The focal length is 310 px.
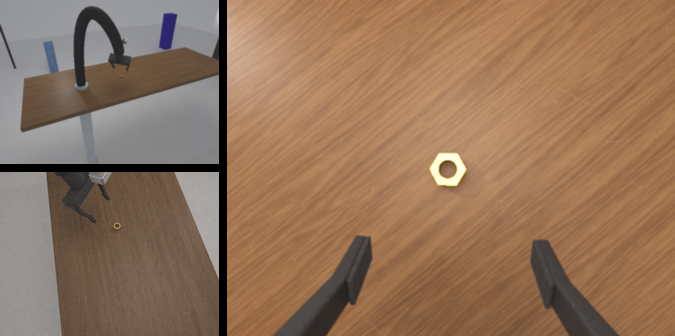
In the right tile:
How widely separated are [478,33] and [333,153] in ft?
0.57

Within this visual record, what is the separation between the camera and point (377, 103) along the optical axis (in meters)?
0.29

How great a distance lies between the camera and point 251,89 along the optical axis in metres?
0.30

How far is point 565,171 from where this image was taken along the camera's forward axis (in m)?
0.27

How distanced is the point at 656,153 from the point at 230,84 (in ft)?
1.29

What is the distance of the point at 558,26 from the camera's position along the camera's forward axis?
28.0cm

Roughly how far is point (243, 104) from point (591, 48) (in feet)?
1.07

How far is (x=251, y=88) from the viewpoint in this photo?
0.980 feet

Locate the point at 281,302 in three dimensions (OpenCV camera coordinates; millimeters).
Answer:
(-144, 113, 275)

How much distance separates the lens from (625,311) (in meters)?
0.25

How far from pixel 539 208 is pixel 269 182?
0.790 ft

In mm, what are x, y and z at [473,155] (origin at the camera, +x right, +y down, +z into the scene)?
(19, -12, 275)

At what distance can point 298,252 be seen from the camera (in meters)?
0.28

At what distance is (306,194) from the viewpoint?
11.15 inches

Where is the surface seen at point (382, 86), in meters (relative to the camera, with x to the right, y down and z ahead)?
(-0.064, -0.077, 0.288)

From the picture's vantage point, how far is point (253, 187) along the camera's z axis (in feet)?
0.94
